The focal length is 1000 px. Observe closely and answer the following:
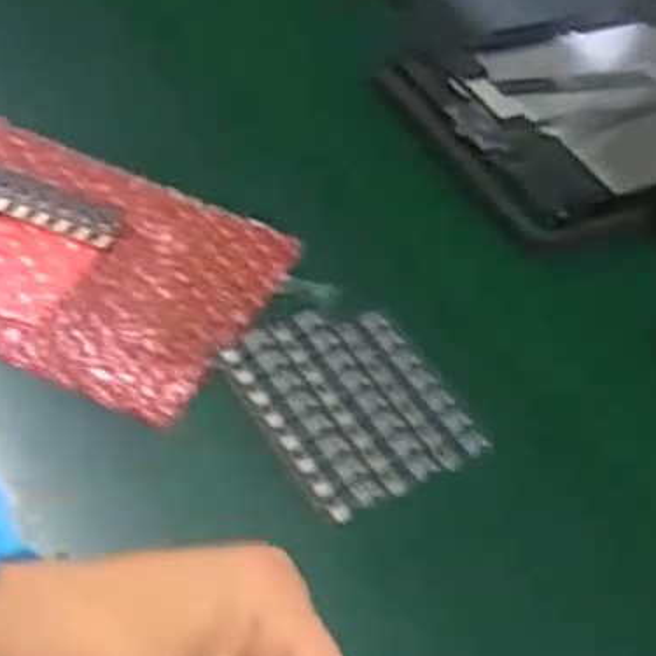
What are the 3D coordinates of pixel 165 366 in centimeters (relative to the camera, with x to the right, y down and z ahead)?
(-6.4, 1.5, 39.1)

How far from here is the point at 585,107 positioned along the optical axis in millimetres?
542

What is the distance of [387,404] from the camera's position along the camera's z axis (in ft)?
1.28

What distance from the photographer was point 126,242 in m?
0.43

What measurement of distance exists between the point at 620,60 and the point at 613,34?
0.063ft

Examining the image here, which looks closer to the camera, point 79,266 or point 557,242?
point 79,266

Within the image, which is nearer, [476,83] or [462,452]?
[462,452]

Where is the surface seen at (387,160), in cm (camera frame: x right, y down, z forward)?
(3.1, -8.7, 53.9)

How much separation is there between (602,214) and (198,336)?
204 mm

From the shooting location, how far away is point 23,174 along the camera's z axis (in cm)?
46.3

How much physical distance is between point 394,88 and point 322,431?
22.0 centimetres

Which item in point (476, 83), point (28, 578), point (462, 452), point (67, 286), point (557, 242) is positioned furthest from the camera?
point (476, 83)

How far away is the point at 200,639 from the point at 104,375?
166 millimetres

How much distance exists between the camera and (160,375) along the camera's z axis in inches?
15.28

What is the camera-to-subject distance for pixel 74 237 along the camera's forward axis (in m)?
0.43

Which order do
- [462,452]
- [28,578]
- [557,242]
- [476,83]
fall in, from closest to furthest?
[28,578] → [462,452] → [557,242] → [476,83]

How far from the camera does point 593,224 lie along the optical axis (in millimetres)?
476

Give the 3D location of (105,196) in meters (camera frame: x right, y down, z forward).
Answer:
(-0.099, -0.057, 0.458)

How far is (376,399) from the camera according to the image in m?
0.39

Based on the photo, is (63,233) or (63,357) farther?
(63,233)

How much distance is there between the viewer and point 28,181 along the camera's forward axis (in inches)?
18.09

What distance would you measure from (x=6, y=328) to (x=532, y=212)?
242 mm

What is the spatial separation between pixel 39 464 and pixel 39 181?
0.13m
